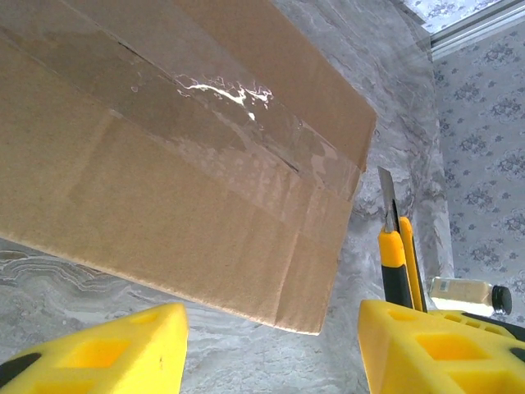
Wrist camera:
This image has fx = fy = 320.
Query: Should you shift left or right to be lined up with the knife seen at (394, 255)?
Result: right
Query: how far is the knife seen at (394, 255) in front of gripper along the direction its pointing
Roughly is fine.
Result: approx. 3 inches
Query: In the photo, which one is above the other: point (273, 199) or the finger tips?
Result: point (273, 199)
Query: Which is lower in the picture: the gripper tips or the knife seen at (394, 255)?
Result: the gripper tips
